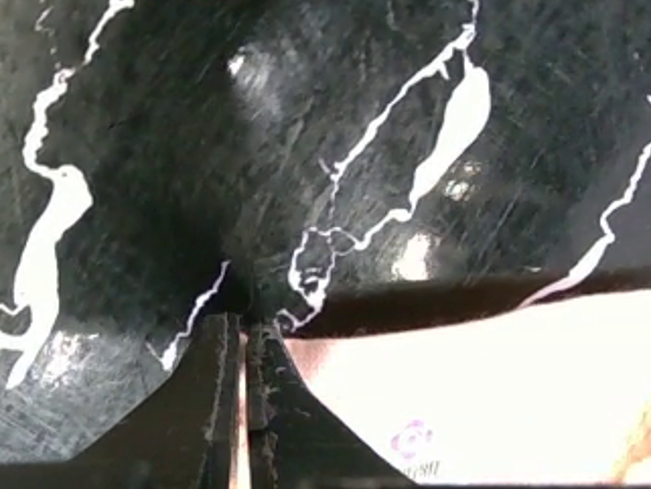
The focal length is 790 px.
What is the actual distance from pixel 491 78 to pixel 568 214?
0.114ft

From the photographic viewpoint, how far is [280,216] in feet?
0.474

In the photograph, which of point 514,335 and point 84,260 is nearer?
point 84,260

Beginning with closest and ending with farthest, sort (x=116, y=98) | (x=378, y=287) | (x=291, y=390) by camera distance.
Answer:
1. (x=291, y=390)
2. (x=116, y=98)
3. (x=378, y=287)

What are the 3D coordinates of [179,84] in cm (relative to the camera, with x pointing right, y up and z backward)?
(-2.4, 2.7, -12.9)

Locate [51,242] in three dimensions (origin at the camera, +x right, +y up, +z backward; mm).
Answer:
(-48, 0, -135)

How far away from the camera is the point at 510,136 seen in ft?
0.492

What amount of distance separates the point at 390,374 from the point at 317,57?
67mm

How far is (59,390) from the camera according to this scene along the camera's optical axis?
0.148 metres

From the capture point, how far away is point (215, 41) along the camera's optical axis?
5.03 inches

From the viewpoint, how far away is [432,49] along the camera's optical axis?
0.455 ft

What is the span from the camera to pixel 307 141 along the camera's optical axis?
140 mm

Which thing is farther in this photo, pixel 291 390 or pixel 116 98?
pixel 116 98

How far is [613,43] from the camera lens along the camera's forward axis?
0.484ft

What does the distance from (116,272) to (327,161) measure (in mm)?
43

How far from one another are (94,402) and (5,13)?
7.5cm

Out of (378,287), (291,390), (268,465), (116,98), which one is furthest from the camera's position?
(378,287)

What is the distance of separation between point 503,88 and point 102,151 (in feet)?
0.237

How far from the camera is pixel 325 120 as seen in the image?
0.456 feet

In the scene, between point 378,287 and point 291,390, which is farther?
point 378,287

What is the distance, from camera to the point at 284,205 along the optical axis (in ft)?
0.472

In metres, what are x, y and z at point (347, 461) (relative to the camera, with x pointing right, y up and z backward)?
(0.002, -0.022, -0.082)

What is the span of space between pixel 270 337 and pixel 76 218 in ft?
0.131
